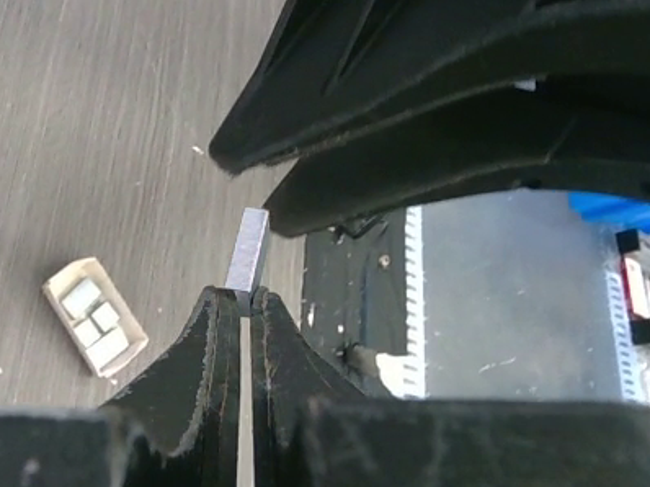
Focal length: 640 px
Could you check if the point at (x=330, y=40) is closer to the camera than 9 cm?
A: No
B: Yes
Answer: A
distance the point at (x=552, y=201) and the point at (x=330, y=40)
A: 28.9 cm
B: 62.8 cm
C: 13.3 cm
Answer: B
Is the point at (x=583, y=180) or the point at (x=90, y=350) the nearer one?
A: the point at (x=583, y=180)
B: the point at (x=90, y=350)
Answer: A
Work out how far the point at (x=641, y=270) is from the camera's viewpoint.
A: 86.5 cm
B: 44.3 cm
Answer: A
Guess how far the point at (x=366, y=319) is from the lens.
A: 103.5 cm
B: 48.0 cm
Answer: B
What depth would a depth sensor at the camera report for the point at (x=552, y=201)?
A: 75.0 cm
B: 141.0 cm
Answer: A
